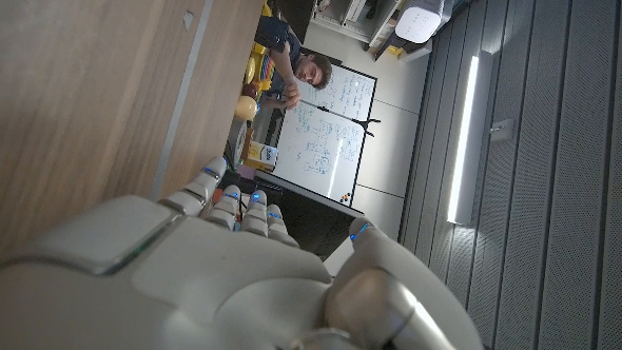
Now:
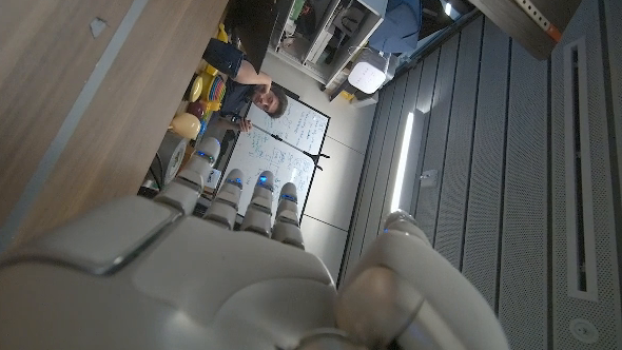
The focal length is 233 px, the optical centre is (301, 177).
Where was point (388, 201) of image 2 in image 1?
[450, 162]
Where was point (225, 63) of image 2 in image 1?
[272, 39]
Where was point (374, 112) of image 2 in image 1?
[428, 63]
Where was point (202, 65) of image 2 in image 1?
[253, 46]
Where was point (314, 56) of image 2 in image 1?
[355, 13]
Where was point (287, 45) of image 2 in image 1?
[324, 8]
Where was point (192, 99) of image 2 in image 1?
[247, 81]
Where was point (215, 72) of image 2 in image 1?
[263, 50]
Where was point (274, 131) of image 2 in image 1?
[319, 102]
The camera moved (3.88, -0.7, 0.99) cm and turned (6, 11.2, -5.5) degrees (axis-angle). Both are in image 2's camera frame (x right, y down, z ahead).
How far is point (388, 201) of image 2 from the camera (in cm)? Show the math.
Same point in image 1: (450, 162)
Lens distortion: small
With the camera's turn undone = (450, 162) rotated by (-6, -11.2, 5.5) degrees = (392, 198)
Parallax in x = 392 - 388 = 4 px, too small to triangulate
Estimated depth: about 210.6 cm
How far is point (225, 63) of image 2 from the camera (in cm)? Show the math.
Same point in image 1: (272, 39)
Lens distortion: small, but non-square pixels can throw off triangulation
Estimated depth: about 68.6 cm
